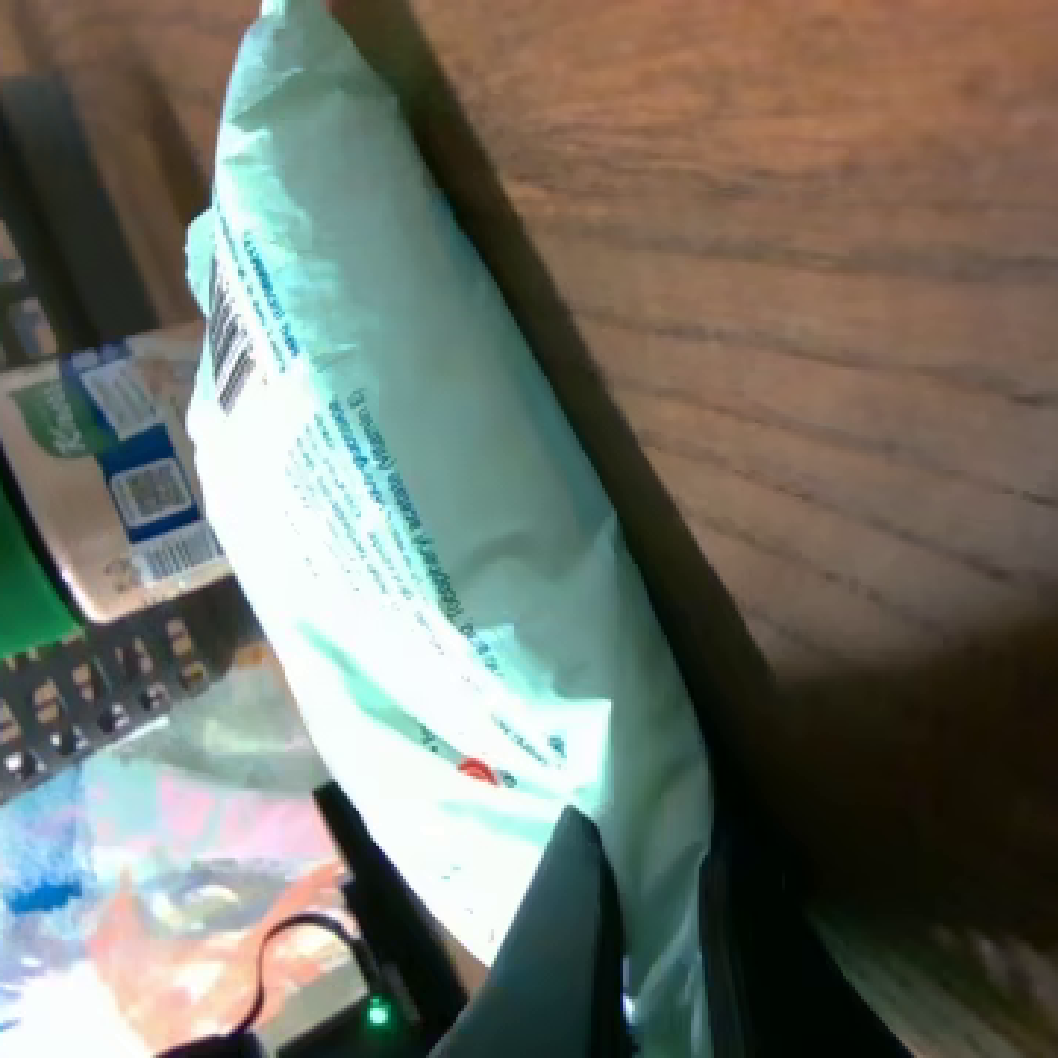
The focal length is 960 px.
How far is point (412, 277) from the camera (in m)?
0.089
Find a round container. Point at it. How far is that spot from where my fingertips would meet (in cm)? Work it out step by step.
Where the fingertips would meet: at (650, 875), depth ~ 9.5 cm
Round container: at (30, 468), depth ~ 21.2 cm
Ahead = object depth - fingertip depth = 21.2 - 9.5 = 11.7 cm
Right of the fingertips ~ -13.9 cm
Down from the fingertips ~ -4.7 cm
Total distance = sqrt(ahead**2 + right**2 + down**2) = sqrt(11.7**2 + (-13.9)**2 + (-4.7)**2) = 18.8 cm
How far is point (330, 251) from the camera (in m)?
0.089
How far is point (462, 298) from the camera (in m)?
0.090
